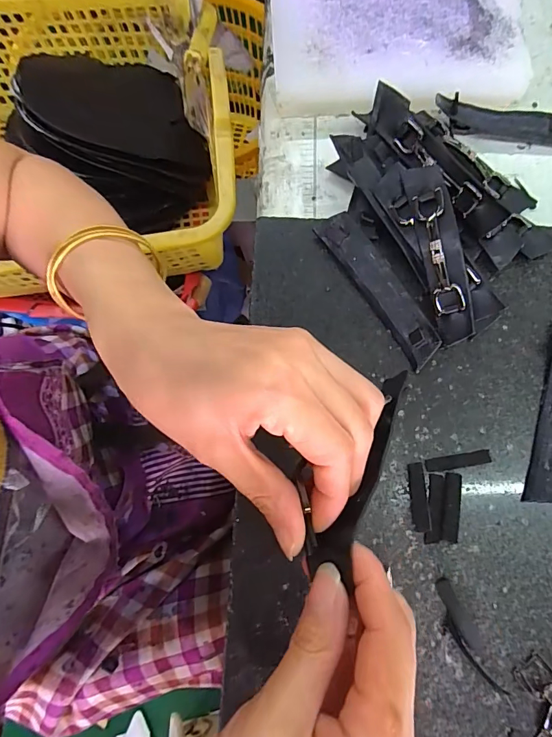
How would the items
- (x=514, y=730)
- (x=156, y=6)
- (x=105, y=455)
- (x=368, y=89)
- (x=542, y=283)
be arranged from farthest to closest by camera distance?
(x=156, y=6) > (x=105, y=455) > (x=368, y=89) > (x=542, y=283) > (x=514, y=730)

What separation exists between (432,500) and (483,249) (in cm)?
16.9

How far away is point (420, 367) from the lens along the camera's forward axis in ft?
0.814

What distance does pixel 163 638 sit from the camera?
32.9cm

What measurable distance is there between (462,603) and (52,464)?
0.824 ft

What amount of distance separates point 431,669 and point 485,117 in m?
0.390

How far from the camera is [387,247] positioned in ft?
0.897

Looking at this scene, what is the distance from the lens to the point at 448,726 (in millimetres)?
205

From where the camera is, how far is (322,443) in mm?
143

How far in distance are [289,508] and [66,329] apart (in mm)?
381

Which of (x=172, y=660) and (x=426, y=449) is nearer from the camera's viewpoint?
(x=426, y=449)

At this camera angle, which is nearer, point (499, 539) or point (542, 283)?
point (499, 539)

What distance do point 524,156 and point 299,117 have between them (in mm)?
185

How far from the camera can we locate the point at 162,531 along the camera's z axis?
0.367 metres

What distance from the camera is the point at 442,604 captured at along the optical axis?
21.9cm

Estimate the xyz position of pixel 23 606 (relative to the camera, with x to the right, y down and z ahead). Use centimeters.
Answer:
(-16.6, 16.3, 29.5)

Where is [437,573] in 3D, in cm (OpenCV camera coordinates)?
(9.8, 12.2, 22.3)

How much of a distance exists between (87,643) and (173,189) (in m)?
0.475

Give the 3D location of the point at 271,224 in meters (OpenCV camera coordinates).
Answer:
(0.001, -0.100, 0.294)

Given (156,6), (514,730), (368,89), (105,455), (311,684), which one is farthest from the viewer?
(156,6)

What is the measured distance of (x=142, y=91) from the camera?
22.11 inches

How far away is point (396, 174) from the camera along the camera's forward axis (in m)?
0.264

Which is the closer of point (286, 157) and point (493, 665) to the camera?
point (493, 665)
